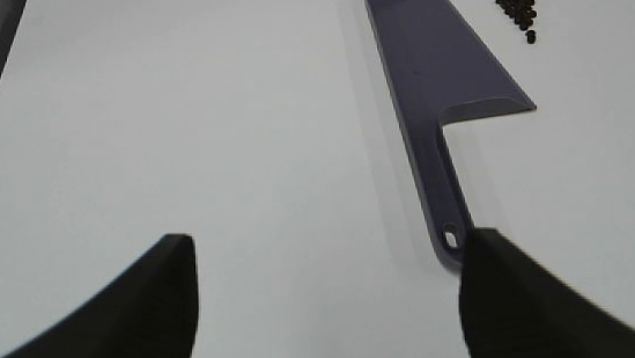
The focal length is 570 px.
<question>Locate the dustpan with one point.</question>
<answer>(437, 78)</answer>
